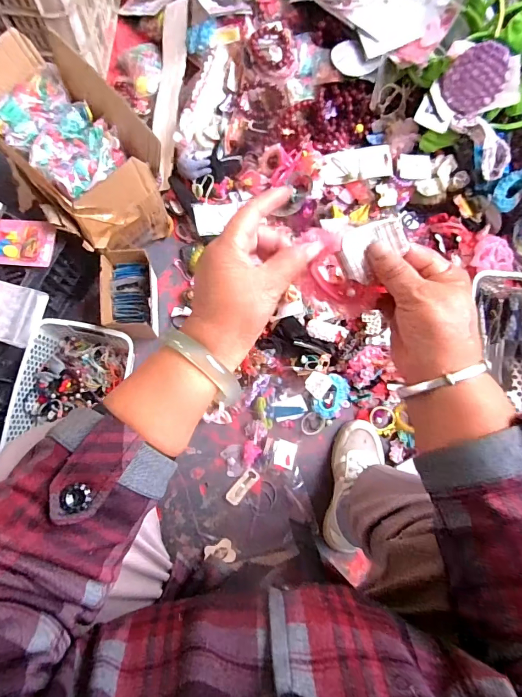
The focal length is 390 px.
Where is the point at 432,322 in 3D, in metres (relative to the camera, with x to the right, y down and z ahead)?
(0.119, -0.018, 0.297)

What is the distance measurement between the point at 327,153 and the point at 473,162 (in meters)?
0.283

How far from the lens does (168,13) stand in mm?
852

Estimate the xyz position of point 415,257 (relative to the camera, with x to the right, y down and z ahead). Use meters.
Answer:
(0.116, -0.070, 0.323)

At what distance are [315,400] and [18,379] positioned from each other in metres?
0.560

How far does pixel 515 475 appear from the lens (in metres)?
0.279

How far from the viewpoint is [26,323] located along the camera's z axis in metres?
0.607

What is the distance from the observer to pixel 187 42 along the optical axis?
830 mm

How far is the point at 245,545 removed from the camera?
747mm

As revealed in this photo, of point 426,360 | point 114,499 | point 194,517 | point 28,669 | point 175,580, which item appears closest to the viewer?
point 28,669

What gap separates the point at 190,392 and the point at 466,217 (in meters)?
0.834

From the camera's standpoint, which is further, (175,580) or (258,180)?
(258,180)

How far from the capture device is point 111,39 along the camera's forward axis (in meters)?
0.906

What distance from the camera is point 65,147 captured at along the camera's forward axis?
0.636 meters

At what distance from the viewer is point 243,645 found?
23.5cm

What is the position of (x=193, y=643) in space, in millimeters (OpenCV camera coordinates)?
(-42, 177, 227)

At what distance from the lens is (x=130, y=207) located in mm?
645

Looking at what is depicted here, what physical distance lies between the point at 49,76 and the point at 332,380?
0.729 metres

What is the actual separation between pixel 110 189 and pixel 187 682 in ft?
2.005

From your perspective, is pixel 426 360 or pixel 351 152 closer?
pixel 426 360

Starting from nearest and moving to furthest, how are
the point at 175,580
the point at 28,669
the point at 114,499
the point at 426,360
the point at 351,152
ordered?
1. the point at 28,669
2. the point at 114,499
3. the point at 426,360
4. the point at 175,580
5. the point at 351,152

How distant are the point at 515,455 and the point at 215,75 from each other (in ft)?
2.832

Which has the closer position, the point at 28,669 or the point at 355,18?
the point at 28,669
